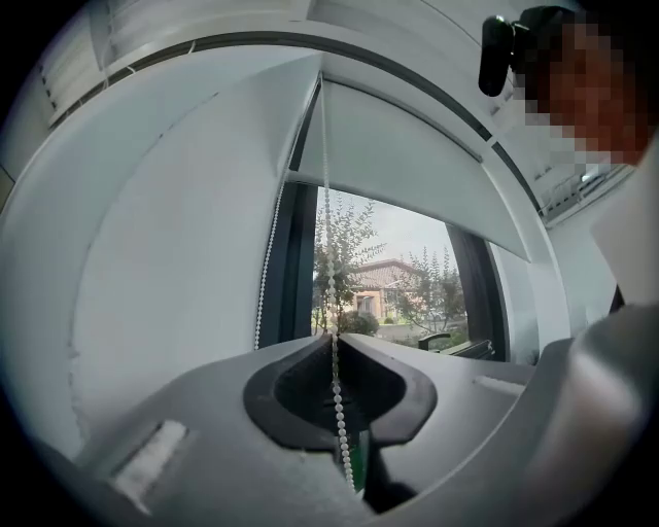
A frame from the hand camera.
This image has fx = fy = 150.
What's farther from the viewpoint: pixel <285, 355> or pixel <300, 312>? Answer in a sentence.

Checking pixel <285, 355> against pixel <300, 312>, the farther from the camera turns out to be pixel <300, 312>.

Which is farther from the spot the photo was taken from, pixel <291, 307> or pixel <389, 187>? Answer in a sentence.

Of the two, pixel <291, 307> and pixel <389, 187>, the farther is pixel <389, 187>.

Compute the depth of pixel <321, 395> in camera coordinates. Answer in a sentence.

The distance from the camera to pixel <321, 395> comes out to 0.081 m.

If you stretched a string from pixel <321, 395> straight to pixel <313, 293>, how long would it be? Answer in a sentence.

The estimated distance from pixel <313, 293> to pixel <321, 395> is 0.218 m.

